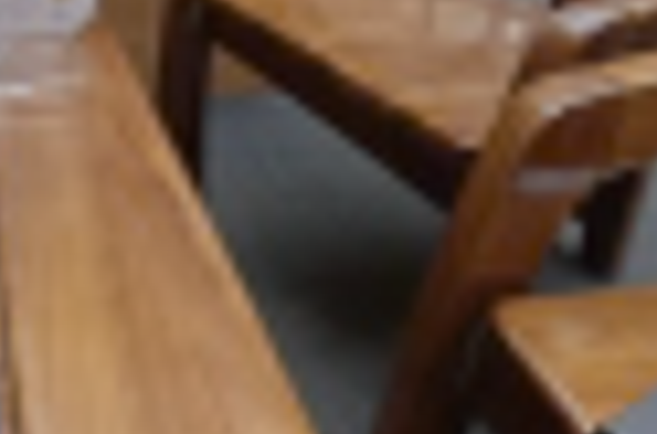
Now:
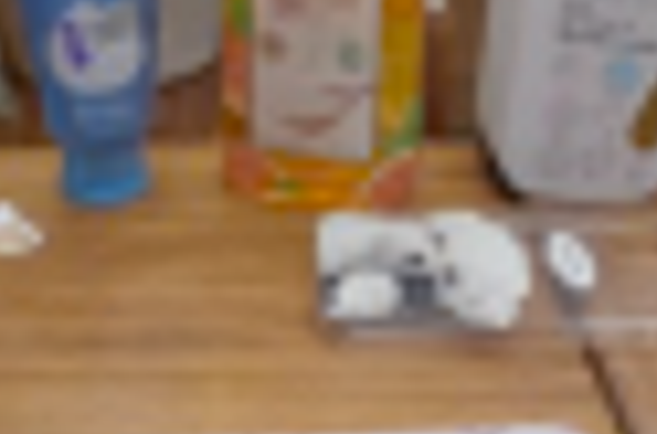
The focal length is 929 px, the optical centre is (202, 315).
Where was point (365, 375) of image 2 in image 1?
out of view
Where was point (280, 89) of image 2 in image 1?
out of view
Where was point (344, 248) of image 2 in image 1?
out of view
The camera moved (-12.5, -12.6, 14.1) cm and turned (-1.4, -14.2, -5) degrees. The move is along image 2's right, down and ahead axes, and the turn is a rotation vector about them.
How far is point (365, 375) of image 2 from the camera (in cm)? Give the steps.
Same point in image 1: out of view, so can't triangulate
Depth by eye: about 29.9 cm
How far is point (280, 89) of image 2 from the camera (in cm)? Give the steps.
Same point in image 1: out of view, so can't triangulate
Depth by eye: about 34.6 cm
